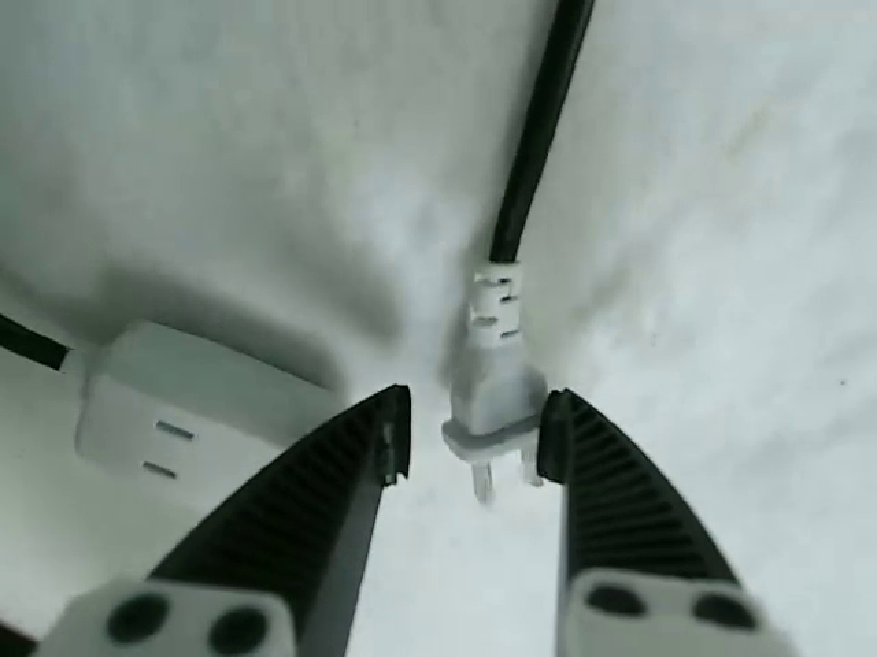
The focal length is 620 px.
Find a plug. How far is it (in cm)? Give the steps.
Location: (498, 390)
Edges: (453, 380), (545, 386)
Span in pixels = √((545 − 453)² + (386 − 380)²) = 92 px
Physical span ≈ 2.0 cm
Depth = focal length × physical span ÷ span in pixels = 620 × 2.0 ÷ 92 = 13.5 cm
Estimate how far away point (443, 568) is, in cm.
17.2
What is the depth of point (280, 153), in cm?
11.6
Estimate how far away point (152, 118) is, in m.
0.113
